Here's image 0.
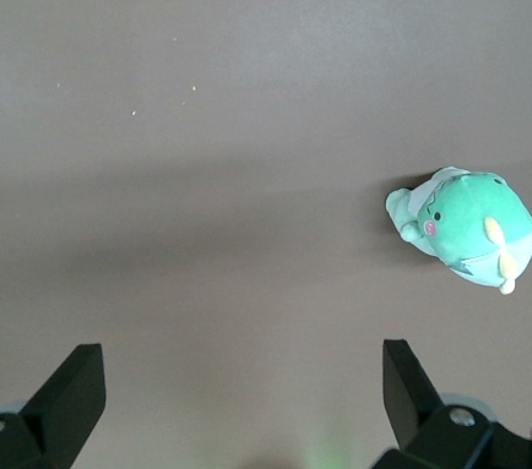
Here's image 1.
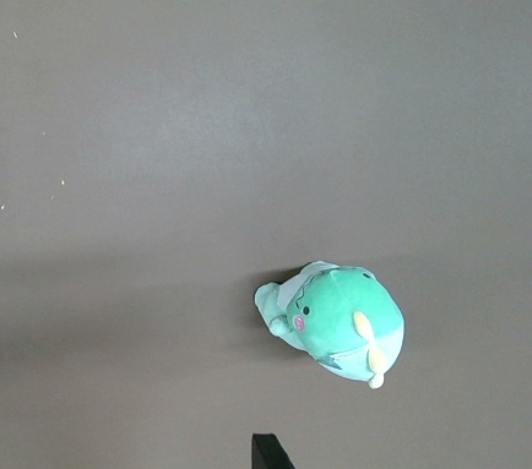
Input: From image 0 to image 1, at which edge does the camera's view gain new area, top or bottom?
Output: top
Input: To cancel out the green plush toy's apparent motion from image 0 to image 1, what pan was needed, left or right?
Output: left
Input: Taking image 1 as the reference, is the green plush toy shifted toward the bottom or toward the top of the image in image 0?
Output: toward the top
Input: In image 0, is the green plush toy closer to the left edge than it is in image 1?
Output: no
